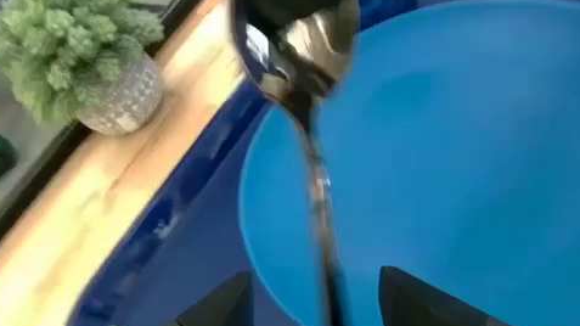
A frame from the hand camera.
> Tool tip moves 1 cm along its heading. Still short of the spoon at (294, 29) afterwards?
yep
> Lining up with the spoon at (294, 29) — what's the left/right and up/down move for the gripper?
0.6 cm left; 6.7 cm up
